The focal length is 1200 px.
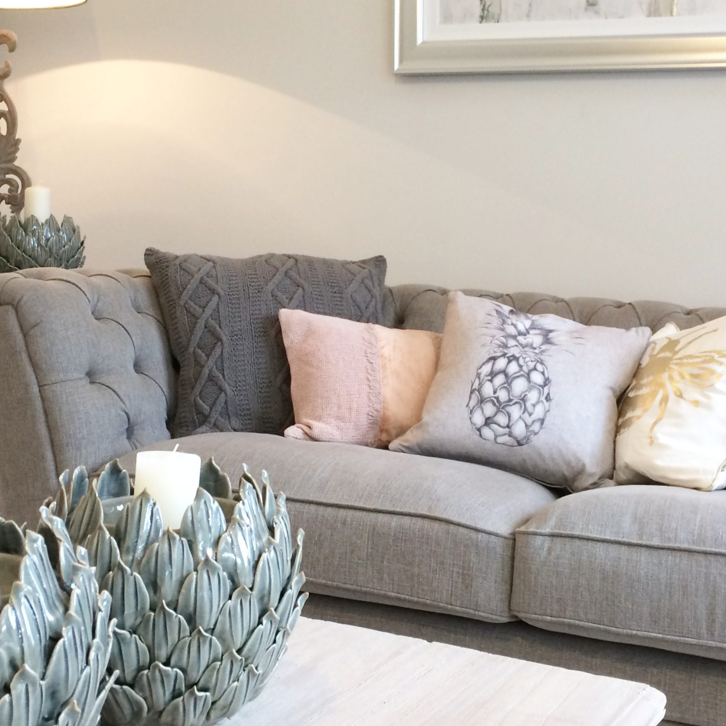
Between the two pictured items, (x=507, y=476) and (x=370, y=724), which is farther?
(x=507, y=476)

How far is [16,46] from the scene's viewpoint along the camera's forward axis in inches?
127

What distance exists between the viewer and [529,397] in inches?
85.3

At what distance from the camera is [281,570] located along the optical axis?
0.93 metres

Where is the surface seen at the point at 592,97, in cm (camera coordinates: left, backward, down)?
(-52, -276, -61)

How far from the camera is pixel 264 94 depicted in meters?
3.11

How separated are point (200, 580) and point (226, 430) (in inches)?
60.1

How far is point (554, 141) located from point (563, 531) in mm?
1273

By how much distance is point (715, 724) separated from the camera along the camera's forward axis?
1.70m

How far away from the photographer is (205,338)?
7.89ft

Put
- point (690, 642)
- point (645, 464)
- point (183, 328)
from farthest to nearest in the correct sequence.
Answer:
point (183, 328), point (645, 464), point (690, 642)

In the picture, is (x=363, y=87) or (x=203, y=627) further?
(x=363, y=87)

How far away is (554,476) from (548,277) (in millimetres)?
787

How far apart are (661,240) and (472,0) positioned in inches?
28.4

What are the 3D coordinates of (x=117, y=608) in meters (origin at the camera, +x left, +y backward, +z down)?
(0.18, -0.86, 0.18)

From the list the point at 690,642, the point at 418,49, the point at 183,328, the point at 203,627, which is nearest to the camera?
the point at 203,627

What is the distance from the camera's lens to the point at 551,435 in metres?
2.14

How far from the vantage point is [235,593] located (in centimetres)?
88

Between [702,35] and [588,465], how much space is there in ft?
3.50

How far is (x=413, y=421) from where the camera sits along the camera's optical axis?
2.35 meters

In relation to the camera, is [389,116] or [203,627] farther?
[389,116]

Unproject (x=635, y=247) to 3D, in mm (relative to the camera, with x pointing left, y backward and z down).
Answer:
(-616, -2742, -262)

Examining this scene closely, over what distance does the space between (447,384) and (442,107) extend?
94 cm
